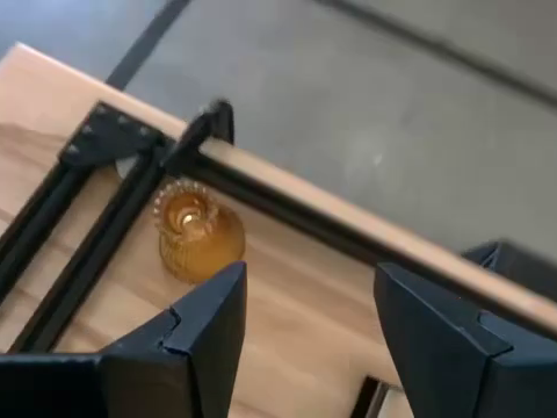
How far must you still advance to be level with the black metal frame rails at x=93, y=258? Reply in plain English. -> 15.6 cm forward.
teleop check: sideways distance from claw to the black metal frame rails at x=93, y=258? Reply in plain English. -> It comes to 15.0 cm left.
